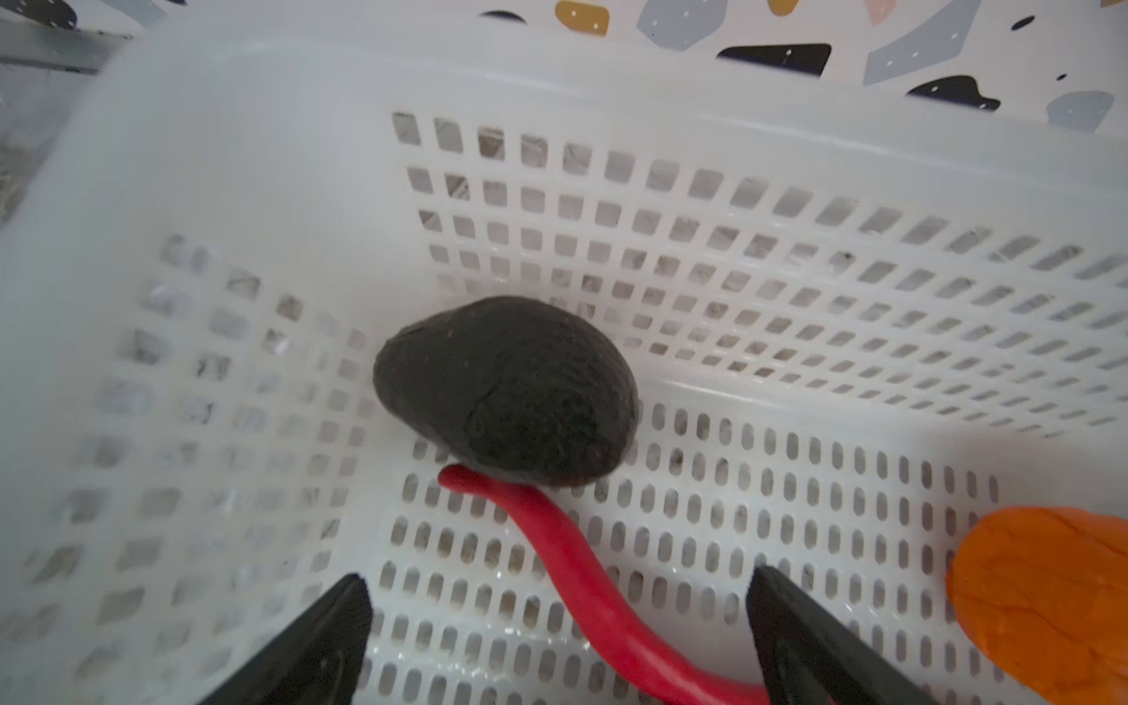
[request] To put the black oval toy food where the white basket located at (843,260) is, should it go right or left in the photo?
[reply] right
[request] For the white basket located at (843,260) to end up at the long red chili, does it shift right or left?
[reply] left
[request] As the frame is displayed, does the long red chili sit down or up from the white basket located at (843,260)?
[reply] down
